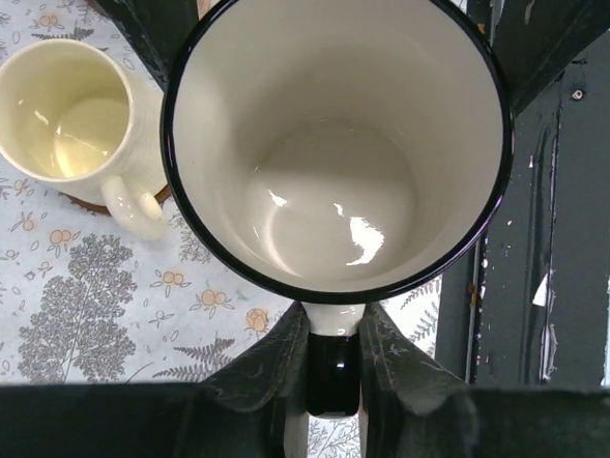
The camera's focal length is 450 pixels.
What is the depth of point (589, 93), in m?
0.410
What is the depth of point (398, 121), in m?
0.149
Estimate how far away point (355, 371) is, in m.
0.118
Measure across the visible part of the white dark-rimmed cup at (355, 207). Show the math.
Actual size ~ 7.7 cm
Endpoints: (179, 207), (495, 207)
Apparent size = 495 - 179 = 316 px
